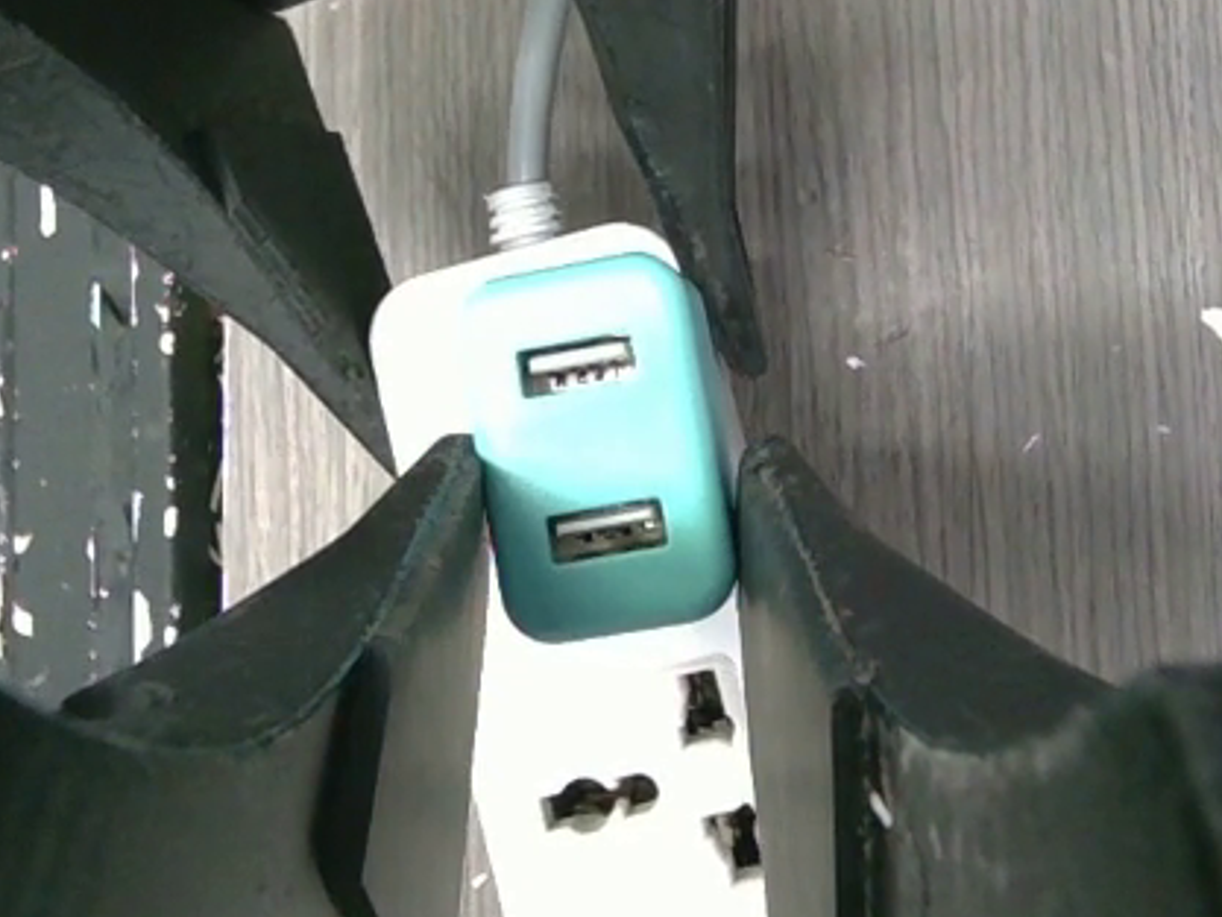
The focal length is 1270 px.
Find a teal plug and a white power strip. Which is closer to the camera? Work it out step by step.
Teal plug: at (584, 335), depth ≈ 13.5 cm
White power strip: at (628, 895), depth ≈ 17.7 cm
Compare the depths: 13.5 < 17.7
Answer: teal plug
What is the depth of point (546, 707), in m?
0.177
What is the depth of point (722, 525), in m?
0.134
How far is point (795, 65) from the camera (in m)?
0.235
